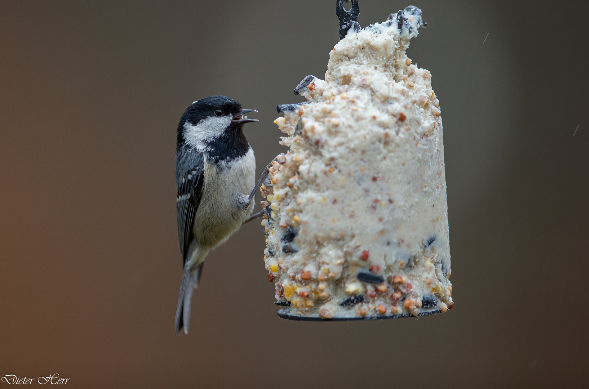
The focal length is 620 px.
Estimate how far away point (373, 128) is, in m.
0.218
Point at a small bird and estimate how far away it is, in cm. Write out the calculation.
Position in the image: (210, 186)
Opposite edges: (187, 333), (224, 96)
Size in pixels = sqrt((224 - 187)**2 + (333 - 96)**2) = 240 px
Actual size ~ 12.1 cm
Depth = focal length * actual size / size in pixels = 620 * 12.1 / 240 = 31.3 cm
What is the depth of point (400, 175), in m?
0.220
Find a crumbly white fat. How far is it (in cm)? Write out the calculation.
Position in the image: (361, 187)
Opposite edges: (352, 317), (375, 25)
Size in pixels = sqrt((375 - 352)**2 + (317 - 25)**2) = 293 px
Actual size ~ 10.6 cm
Depth = focal length * actual size / size in pixels = 620 * 10.6 / 293 = 22.4 cm
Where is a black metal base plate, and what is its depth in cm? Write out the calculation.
Position in the image: (351, 319)
Opposite edges: (278, 316), (440, 312)
Size in pixels = sqrt((440 - 278)**2 + (316 - 312)**2) = 162 px
Actual size ~ 6.0 cm
Depth = focal length * actual size / size in pixels = 620 * 6.0 / 162 = 23.0 cm
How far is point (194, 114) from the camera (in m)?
0.312
